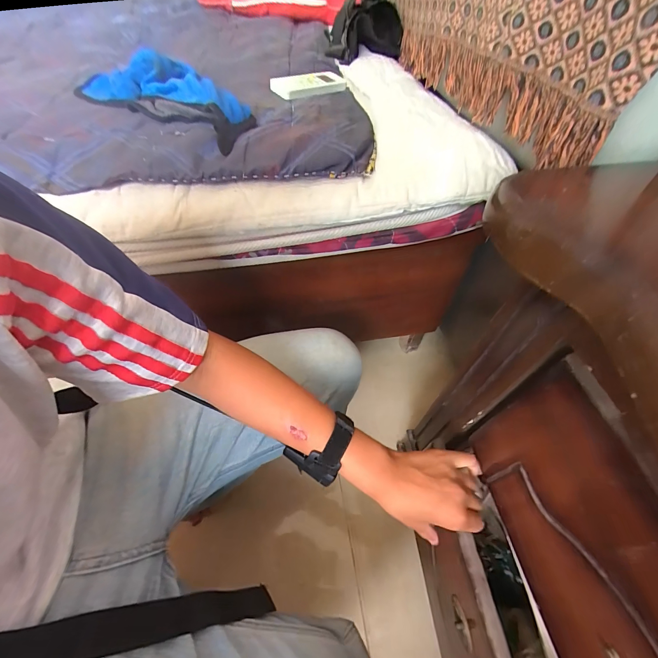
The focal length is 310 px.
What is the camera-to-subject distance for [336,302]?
584 mm

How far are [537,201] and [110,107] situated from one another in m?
0.587

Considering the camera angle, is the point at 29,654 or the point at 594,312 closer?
the point at 594,312

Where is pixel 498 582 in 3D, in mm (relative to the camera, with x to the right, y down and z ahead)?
(231, 346, 429)

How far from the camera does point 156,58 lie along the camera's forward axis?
48.4 cm

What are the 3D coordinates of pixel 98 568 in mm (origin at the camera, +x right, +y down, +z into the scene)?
(-210, 218, 286)

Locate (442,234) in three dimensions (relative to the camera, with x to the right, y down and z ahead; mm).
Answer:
(157, -131, 435)

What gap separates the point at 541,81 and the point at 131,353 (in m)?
0.484

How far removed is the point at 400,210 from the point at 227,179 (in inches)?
8.21

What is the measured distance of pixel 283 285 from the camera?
0.540 metres

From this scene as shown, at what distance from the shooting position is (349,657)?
12.55 inches

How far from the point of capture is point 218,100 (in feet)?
1.362

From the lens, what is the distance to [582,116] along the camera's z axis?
28.4 centimetres

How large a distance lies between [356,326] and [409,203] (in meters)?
0.306

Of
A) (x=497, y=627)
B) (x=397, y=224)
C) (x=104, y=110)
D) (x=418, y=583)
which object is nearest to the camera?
(x=497, y=627)

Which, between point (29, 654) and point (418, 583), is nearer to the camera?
point (29, 654)

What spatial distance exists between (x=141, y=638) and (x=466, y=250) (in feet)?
2.021

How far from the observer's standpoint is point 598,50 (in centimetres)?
28.1

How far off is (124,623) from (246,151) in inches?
19.16

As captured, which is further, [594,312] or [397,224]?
[397,224]

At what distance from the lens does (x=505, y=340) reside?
0.297 metres

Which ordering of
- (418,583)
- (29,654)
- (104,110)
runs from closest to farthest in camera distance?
(29,654) → (104,110) → (418,583)

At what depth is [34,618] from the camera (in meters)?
0.254
